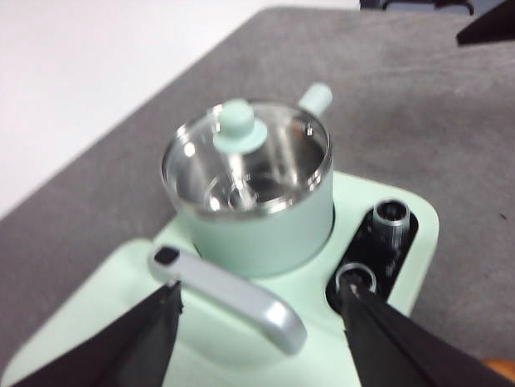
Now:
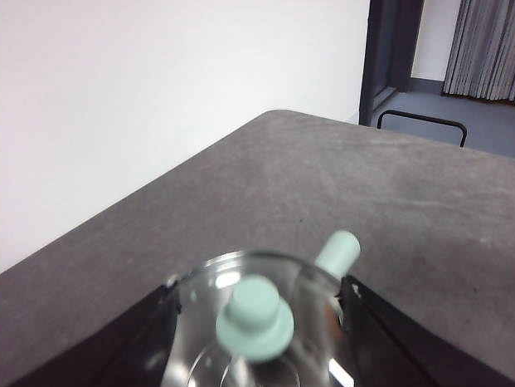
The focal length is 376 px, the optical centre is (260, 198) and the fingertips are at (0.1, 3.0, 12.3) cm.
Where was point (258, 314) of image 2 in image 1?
[238, 122]
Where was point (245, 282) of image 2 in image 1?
[228, 105]
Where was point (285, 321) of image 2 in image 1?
[260, 130]
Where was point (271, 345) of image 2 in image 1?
[251, 143]
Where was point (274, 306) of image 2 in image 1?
[249, 117]
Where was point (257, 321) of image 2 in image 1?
[237, 126]
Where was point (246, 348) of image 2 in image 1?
[234, 147]
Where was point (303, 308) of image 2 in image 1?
[283, 137]
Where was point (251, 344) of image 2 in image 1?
[237, 144]
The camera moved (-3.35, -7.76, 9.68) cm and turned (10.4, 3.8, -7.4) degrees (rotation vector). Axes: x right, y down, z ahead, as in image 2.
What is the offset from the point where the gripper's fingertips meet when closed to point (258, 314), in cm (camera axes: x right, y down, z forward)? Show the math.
Same point in image 1: (238, 122)
Lens distortion: small
Corrected for the turn = (238, 122) rotated by (-10.4, -3.8, 7.4) degrees = (219, 187)
Disparity in y = 187 - 314 = -127 px
Pixels from centre = 187 - 198 = -11 px
Depth = (focal length * move down - pixels from centre * move ahead) / disparity = (376 * (-7.76) - (-11) * 9.68) / (-127) = (-2917.76 - (-106.48)) / (-127) = -2811.28 / (-127) = 22.1 cm
Right of the camera = (x - centre x) * depth / focal length = (258 - 260) * 22.1 / 376 = -0.1 cm
Down from the camera = (y - centre y) * depth / focal length = (314 - 198) * 22.1 / 376 = 6.8 cm
From the fingertips = (right, down, depth) - fingertips = (-0.1, 6.8, 22.1) - (0.1, 3.0, 12.3) = (-0.2, 3.8, 9.8) cm
Is that point where the fingertips would close? no
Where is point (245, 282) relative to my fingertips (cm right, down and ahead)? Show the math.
Same point in image 1: (228, 105)
Lens distortion: small
Corrected for the turn = (228, 105) rotated by (-10.4, -3.8, 7.4) degrees = (212, 170)
Disparity in y = 170 - 282 = -112 px
Pixels from centre = 170 - 198 = -28 px
Depth = (focal length * move down - pixels from centre * move ahead) / disparity = (376 * (-7.76) - (-28) * 9.68) / (-112) = (-2917.76 - (-271.04)) / (-112) = -2646.72 / (-112) = 23.6 cm
Right of the camera = (x - centre x) * depth / focal length = (245 - 260) * 23.6 / 376 = -0.9 cm
Down from the camera = (y - centre y) * depth / focal length = (282 - 198) * 23.6 / 376 = 5.3 cm
From the fingertips = (right, down, depth) - fingertips = (-0.9, 5.3, 23.6) - (0.1, 3.0, 12.3) = (-1.0, 2.3, 11.3) cm
Is that point where the fingertips would close? no
